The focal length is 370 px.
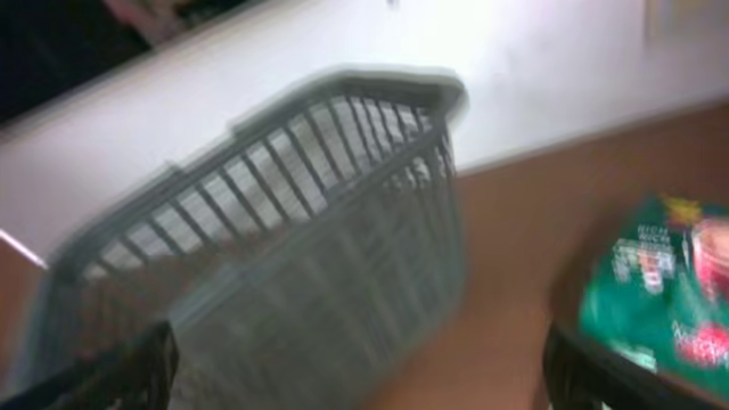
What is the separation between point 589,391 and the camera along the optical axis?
0.077m

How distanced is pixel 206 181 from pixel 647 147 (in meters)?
0.671

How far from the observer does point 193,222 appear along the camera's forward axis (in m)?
0.512

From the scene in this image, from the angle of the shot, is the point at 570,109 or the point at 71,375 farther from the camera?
the point at 570,109

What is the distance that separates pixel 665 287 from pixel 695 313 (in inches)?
1.11

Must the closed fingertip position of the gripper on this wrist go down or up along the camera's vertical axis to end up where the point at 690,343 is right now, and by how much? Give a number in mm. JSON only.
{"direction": "down", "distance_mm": 86}

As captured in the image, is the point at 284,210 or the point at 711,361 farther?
the point at 284,210

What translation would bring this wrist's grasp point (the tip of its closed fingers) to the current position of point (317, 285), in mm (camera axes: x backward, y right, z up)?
(-229, -38, -36)

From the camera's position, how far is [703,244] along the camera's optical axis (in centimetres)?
33.9

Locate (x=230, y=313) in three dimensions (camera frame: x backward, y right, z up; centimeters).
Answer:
(-28.5, -10.1, -8.5)

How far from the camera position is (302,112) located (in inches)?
20.59

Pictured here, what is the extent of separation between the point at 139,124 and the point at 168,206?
304 mm

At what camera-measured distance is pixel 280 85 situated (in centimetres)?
63.4

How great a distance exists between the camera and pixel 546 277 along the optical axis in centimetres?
47.0

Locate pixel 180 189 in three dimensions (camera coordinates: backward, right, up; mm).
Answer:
(-493, -242, 19)

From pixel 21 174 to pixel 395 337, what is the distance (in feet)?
2.819

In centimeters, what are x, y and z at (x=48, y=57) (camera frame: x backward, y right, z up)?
(-66.7, -57.0, 26.7)

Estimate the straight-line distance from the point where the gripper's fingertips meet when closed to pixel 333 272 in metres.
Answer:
0.233

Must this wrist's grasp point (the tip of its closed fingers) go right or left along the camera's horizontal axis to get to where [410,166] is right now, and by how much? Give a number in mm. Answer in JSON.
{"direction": "right", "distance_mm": 44}

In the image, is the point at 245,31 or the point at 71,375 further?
the point at 245,31

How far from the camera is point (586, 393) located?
78 mm

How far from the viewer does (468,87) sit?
618mm

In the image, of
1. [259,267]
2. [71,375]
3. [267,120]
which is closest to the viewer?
[71,375]

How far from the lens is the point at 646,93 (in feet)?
1.997

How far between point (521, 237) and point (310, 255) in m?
0.356

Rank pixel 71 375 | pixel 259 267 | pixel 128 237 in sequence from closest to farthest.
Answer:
1. pixel 71 375
2. pixel 259 267
3. pixel 128 237

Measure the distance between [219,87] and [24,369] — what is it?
478 mm
